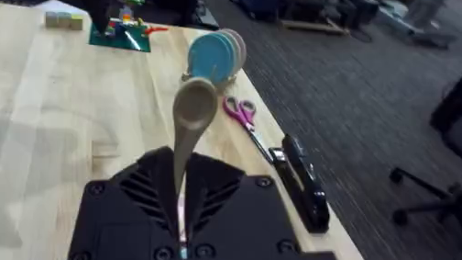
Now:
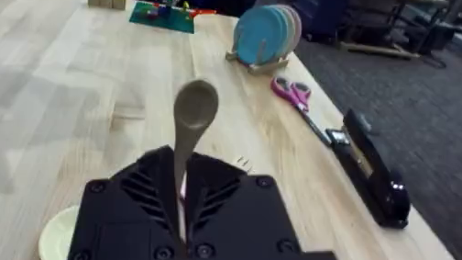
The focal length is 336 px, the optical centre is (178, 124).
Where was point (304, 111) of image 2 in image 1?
[251, 131]
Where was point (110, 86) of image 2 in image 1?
[84, 124]
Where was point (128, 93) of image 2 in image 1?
[101, 129]
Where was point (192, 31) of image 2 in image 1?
[148, 50]
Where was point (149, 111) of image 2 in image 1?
[123, 147]
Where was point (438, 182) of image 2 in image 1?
[364, 150]
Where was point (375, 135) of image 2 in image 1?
[304, 157]
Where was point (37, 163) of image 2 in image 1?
[36, 214]
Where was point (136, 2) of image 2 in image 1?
[91, 19]
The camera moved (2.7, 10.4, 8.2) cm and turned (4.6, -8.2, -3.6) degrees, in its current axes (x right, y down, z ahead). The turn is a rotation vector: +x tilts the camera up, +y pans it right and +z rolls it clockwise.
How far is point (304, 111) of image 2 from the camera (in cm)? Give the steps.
In image 1: (251, 131)
Lens distortion: small
With the camera's turn undone = (251, 131) rotated by (-4.6, 8.2, 3.6) degrees = (302, 165)
Parallax in y = 165 − 111 = 54 px
Pixels from centre = 165 − 124 = 41 px
Depth = (focal length × move down − pixels from centre × move ahead) ÷ parallax = (336 × 10.4 − 41 × 8.2) ÷ 54 = (3494.4 − 336.2) ÷ 54 = 3158.2 ÷ 54 = 58.5 cm
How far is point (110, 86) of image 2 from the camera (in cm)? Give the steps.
In image 1: (84, 124)
Lens distortion: small
With the camera's turn undone = (84, 124) rotated by (-4.6, 8.2, 3.6) degrees = (133, 146)
Parallax in y = 146 − 86 = 60 px
Pixels from centre = 146 − 124 = 22 px
Depth = (focal length × move down − pixels from centre × move ahead) ÷ parallax = (336 × 10.4 − 22 × 8.2) ÷ 60 = (3494.4 − 180.4) ÷ 60 = 3314 ÷ 60 = 55.2 cm
